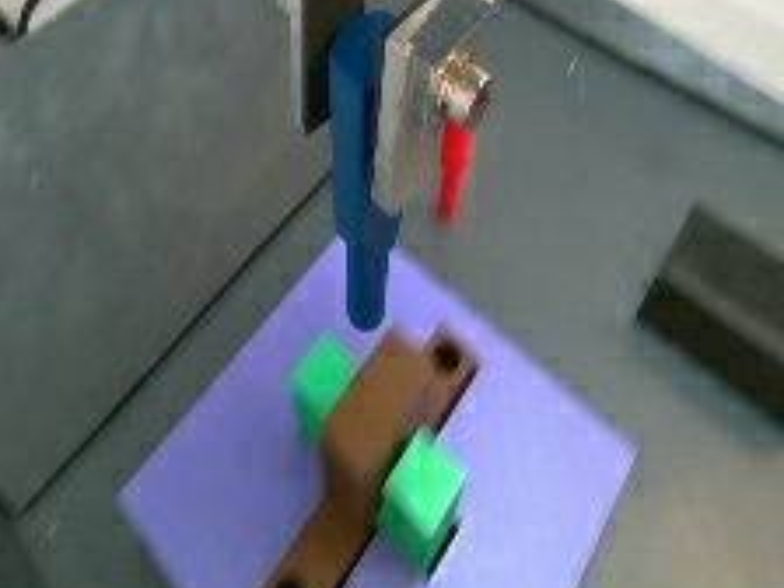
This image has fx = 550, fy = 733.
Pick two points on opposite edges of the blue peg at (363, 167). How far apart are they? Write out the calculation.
Physical size ≈ 10.3 cm
Opposite edges: (361, 15), (366, 330)
Apparent size = sqrt((366 - 361)^2 + (330 - 15)^2) = 315 px
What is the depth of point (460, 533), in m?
0.320
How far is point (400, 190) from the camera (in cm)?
14.0
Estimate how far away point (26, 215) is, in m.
0.394
